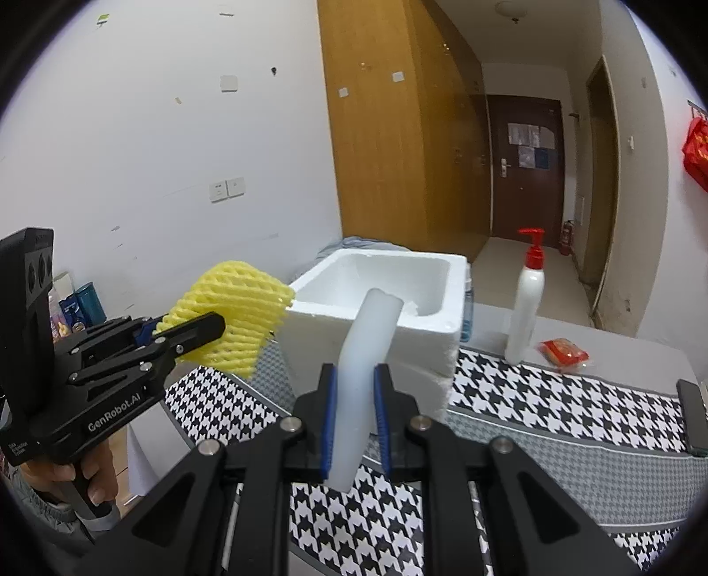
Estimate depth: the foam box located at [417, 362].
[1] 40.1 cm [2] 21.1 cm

2

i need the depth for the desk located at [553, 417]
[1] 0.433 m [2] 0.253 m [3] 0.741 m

2

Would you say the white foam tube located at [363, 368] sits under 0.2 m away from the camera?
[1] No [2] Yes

2

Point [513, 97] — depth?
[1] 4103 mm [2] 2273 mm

2

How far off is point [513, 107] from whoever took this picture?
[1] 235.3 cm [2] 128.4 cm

1

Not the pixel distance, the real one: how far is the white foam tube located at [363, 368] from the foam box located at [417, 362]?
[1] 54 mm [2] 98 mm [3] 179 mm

2

